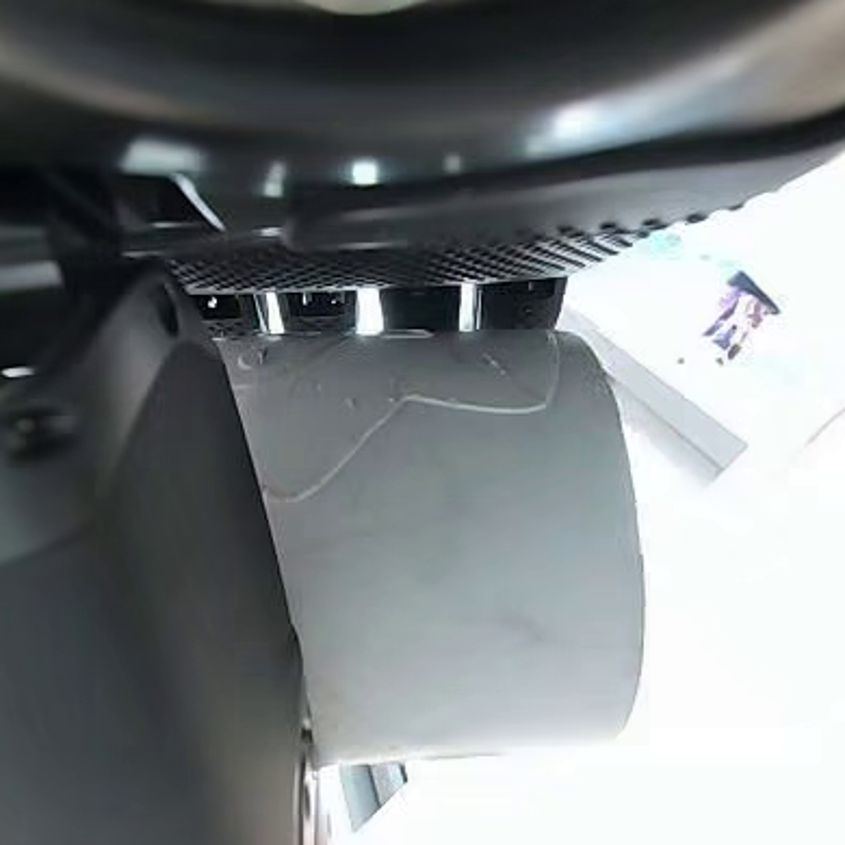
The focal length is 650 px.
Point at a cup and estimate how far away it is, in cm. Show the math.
Pixel: (460, 542)
Endpoints: (420, 337), (469, 752)
Span in pixels = √((469 − 420)² + (752 − 337)²) = 418 px
True span ≈ 6.0 cm
Depth = focal length × true span / span in pixels = 650 × 6.0 / 418 = 9.3 cm
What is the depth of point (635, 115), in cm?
4.8
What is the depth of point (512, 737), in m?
0.09
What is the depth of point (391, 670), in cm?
8.8
